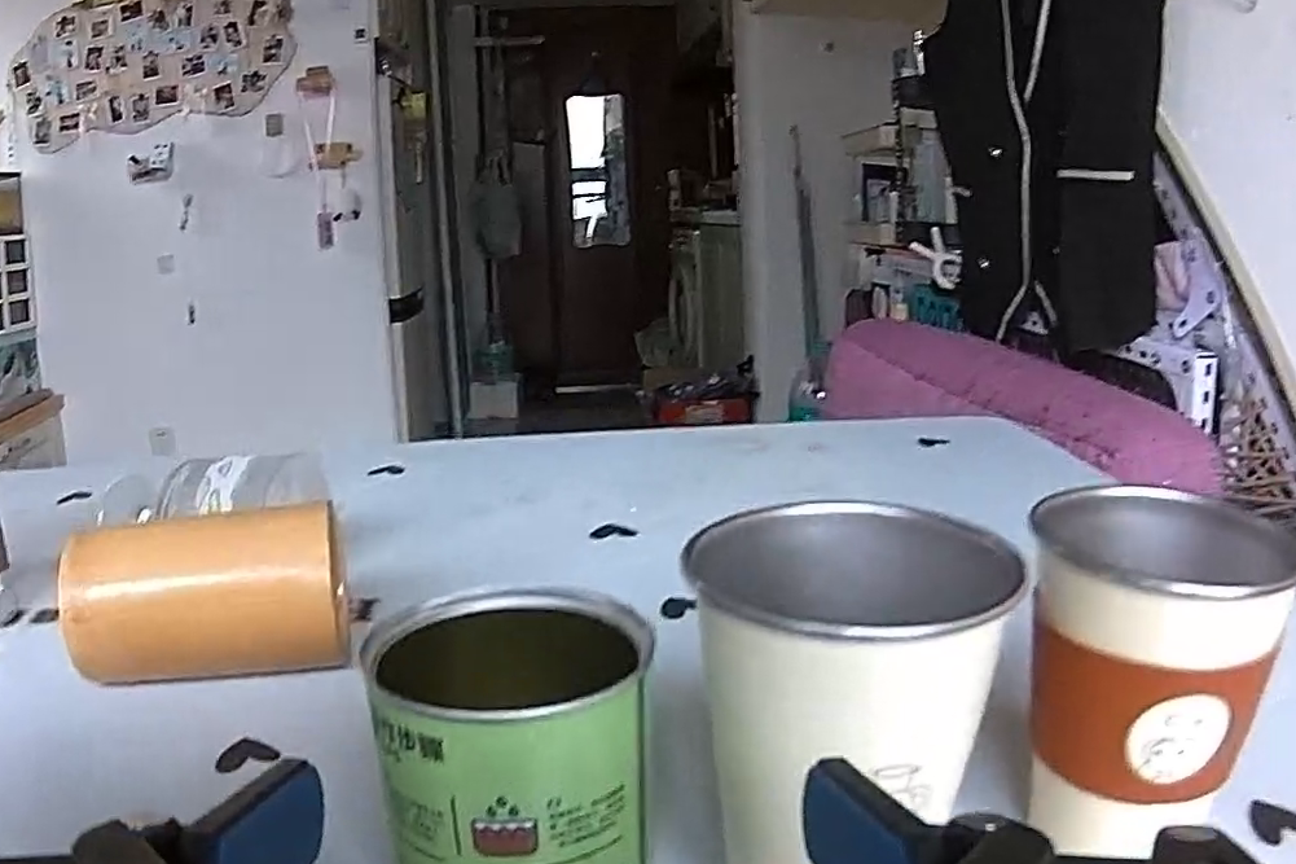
### Would choosing the banded cup at <1160, 672> be an error if the request was for whichever of the banded cup at <1160, 672> and the orange cup at <206, 592> is further right in the image?
no

### If I'm facing the camera, should I look to my left or right of the cream cup at <855, 711> to find the orange cup at <206, 592>?
right

### Looking through the camera, which side of the banded cup at <1160, 672> does the cream cup at <855, 711> sit on, right or left?
left

### In a re-render with exponential distance fog, which would show stronger contrast, the orange cup at <206, 592> or the banded cup at <1160, 672>?
the banded cup

